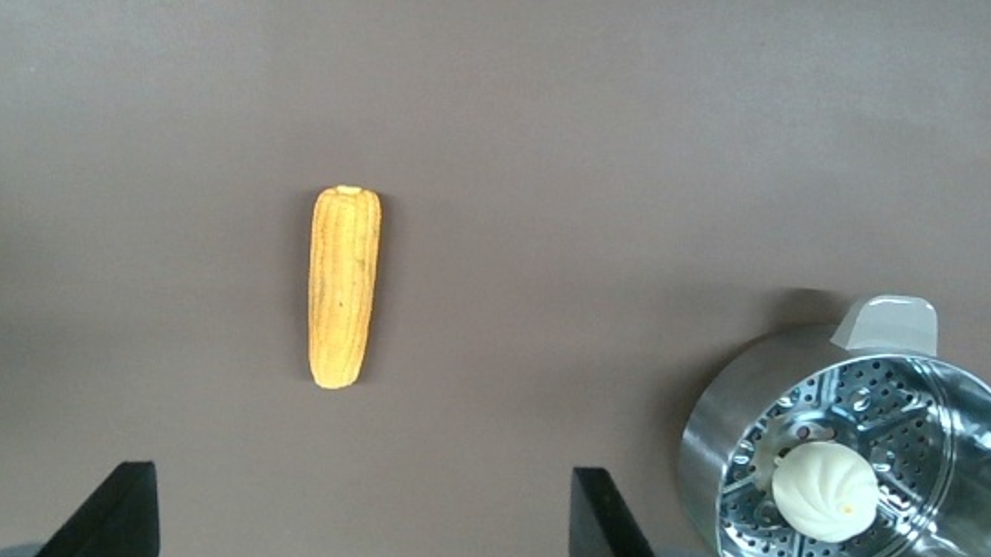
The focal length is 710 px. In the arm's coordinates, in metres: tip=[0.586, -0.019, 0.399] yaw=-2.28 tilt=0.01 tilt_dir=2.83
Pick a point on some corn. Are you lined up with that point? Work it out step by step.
Corn: at (345, 223)
Spot straight below the gripper: (396, 239)
Error right in the image ≈ -0.035 m
Error up in the image ≈ 0.018 m
Image right, in the arm's axes = (cos(yaw), sin(yaw)) = (cos(-2.28), sin(-2.28)) = (-0.651, -0.759)
Image up, in the arm's axes = (-sin(yaw), cos(yaw)) = (0.759, -0.651)
Move = error right * image right + error up * image up = -0.035 * (-0.651, -0.759) + 0.018 * (0.759, -0.651) = (0.036, 0.015) m
Goal = tip + move = (0.586, -0.019) + (0.036, 0.015) = (0.622, -0.004) m
Distance to move = sqrt(0.036^2 + 0.015^2) = 0.039 m
Lined up (within 0.02 m)? 0.039 >= 0.02, so no
